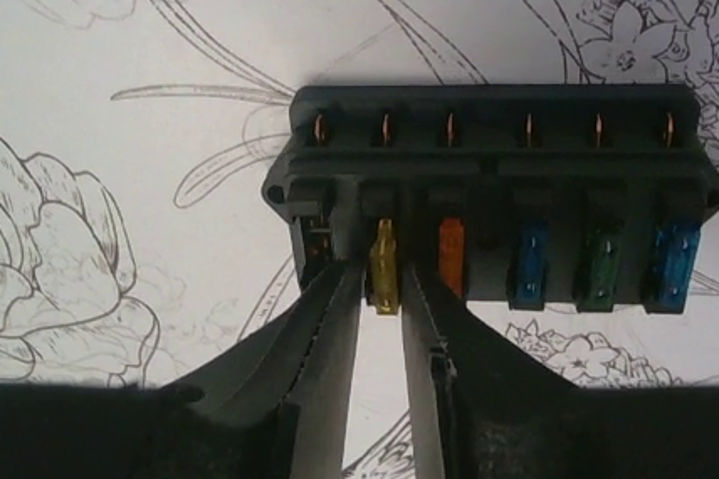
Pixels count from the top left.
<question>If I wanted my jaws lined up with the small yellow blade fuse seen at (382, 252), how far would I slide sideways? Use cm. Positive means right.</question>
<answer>0.4</answer>
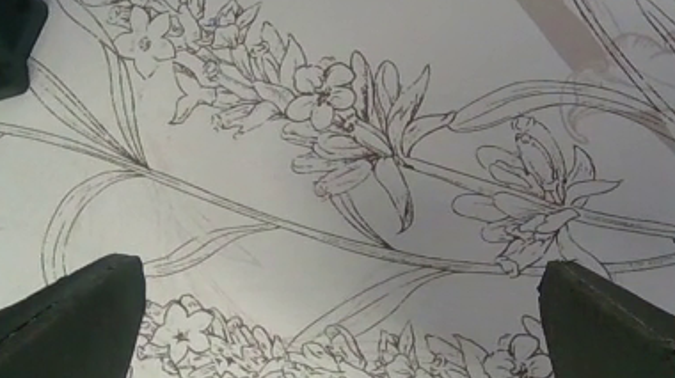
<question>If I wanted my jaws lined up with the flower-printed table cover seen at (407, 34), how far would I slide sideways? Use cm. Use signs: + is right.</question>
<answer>2.2</answer>
